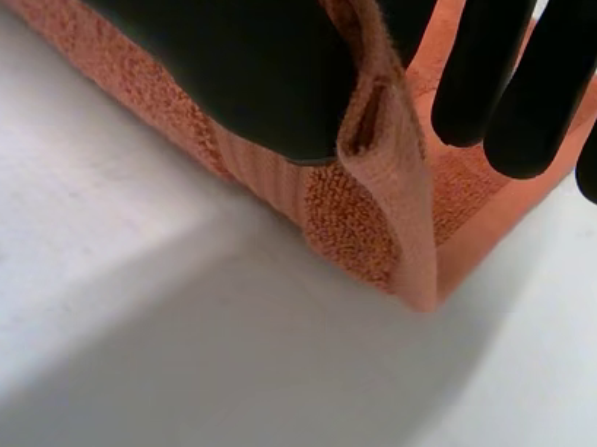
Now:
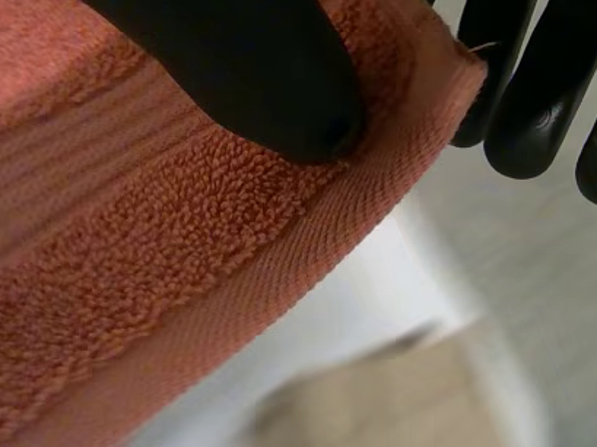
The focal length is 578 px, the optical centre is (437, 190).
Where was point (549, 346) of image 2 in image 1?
out of view
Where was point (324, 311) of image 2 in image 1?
out of view
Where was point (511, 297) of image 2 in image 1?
out of view
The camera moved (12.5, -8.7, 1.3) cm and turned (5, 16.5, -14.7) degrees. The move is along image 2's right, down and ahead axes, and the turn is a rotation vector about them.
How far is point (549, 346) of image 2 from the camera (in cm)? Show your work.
Match in image 1: out of view, so can't triangulate
Depth by eye ≈ 63.2 cm
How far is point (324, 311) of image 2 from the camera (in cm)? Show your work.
Match in image 1: out of view, so can't triangulate
Depth by eye ≈ 45.7 cm
